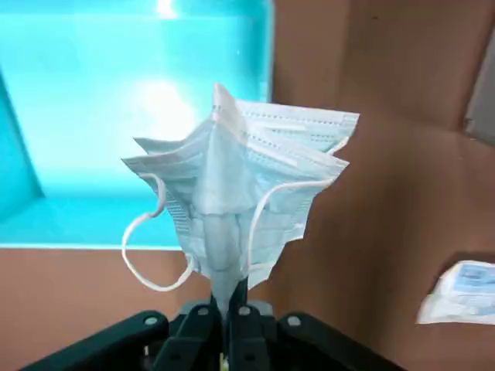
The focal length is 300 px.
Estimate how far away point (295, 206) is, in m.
0.176
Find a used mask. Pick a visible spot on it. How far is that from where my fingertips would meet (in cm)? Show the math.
Where the fingertips would meet: pixel (232, 287), depth ≈ 15.6 cm
Used mask: pixel (240, 183), depth ≈ 15.2 cm
Forward = object depth - fingertip depth = 15.2 - 15.6 = -0.4 cm
Right of the fingertips ≈ 0.4 cm
Down from the fingertips ≈ -5.4 cm
Distance = √(forward² + right² + down²) = √((-0.4)² + 0.4² + (-5.4)²) = 5.4 cm
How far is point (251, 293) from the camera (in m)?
0.486
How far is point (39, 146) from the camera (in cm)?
38.0
